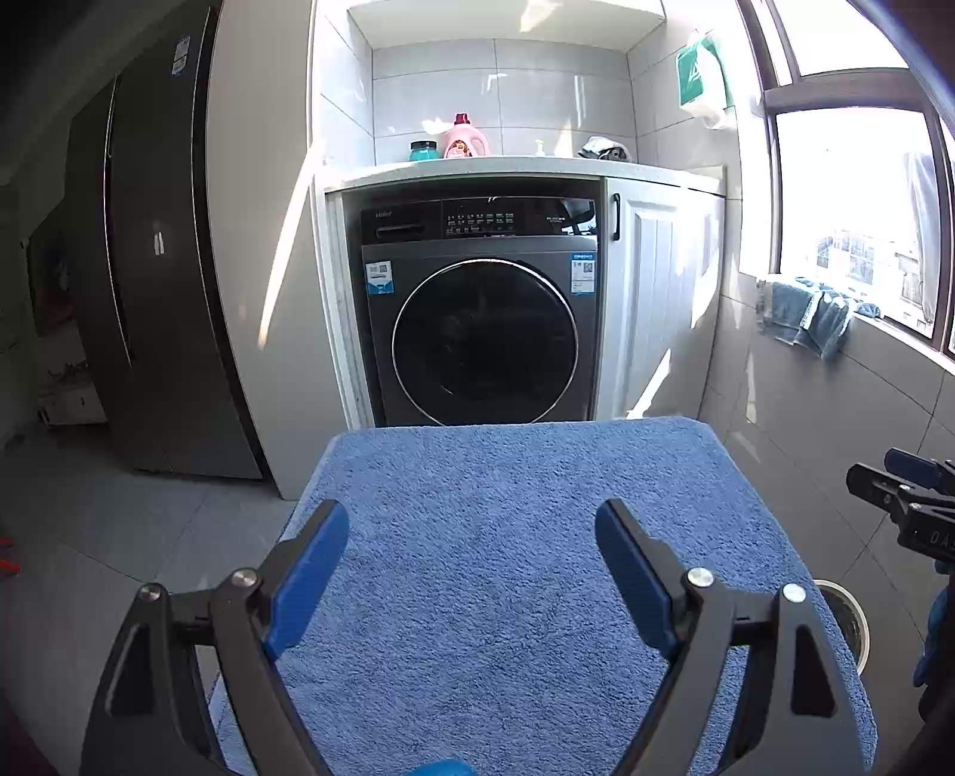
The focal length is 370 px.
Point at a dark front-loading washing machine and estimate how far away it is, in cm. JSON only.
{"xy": [485, 292], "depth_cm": 85.7}
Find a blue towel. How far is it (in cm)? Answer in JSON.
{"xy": [472, 628], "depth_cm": 26.8}
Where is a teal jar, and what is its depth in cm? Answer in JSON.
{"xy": [422, 149], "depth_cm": 114.3}
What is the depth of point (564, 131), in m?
1.19
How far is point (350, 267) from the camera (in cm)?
87.0
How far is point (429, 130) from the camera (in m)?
1.19
